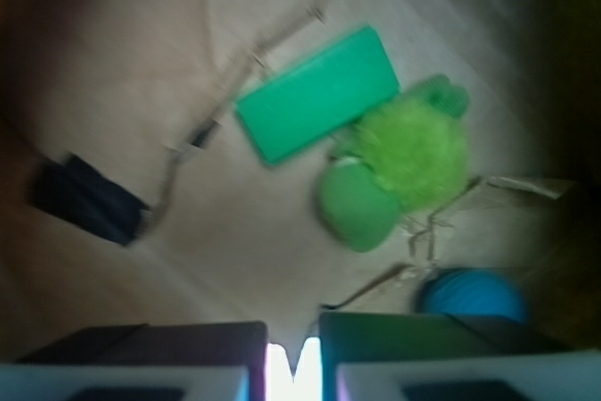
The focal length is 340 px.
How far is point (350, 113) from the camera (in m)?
0.13
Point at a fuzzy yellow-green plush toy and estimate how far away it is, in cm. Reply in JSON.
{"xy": [413, 153], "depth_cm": 11.7}
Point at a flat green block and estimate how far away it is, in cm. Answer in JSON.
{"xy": [317, 94], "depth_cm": 13.2}
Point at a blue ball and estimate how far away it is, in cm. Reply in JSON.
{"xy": [472, 294], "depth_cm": 14.4}
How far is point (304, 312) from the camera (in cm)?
16.9
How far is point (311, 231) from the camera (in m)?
0.16
